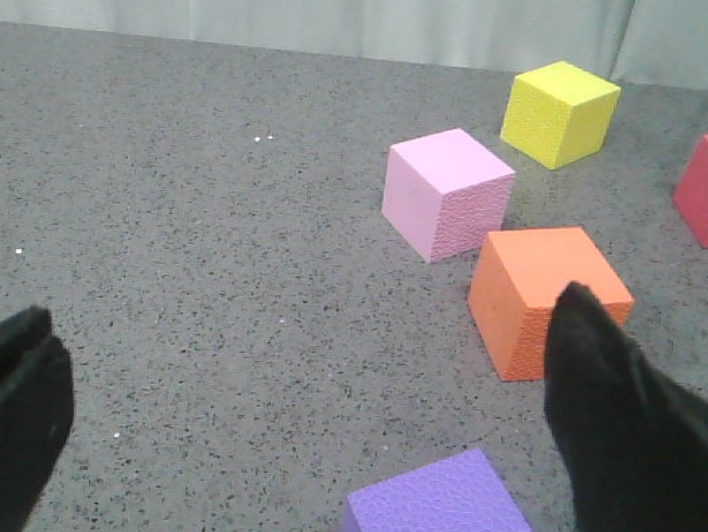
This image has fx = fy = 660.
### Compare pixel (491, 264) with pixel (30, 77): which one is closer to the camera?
pixel (491, 264)

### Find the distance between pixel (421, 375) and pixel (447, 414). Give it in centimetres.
roughly 2.8 centimetres

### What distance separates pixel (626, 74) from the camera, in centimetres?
roughly 68.8 centimetres

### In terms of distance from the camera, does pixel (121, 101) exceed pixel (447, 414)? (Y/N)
Y

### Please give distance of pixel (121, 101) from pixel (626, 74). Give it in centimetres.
roughly 50.6 centimetres

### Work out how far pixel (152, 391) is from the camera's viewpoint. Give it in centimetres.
roughly 35.7 centimetres

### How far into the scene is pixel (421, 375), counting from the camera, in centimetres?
roughly 38.1 centimetres

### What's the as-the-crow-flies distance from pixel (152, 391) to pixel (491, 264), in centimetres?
roughly 20.0 centimetres

